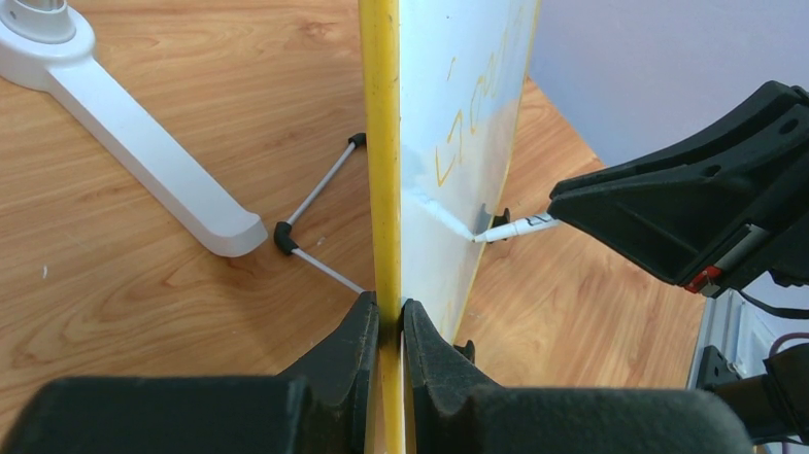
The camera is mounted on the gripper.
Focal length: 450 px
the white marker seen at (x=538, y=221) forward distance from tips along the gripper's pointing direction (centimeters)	11
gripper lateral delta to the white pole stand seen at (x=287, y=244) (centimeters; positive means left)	+8
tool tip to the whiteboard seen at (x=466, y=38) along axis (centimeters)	6
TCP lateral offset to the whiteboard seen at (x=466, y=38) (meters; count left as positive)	-0.02
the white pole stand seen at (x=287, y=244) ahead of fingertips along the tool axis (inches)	5
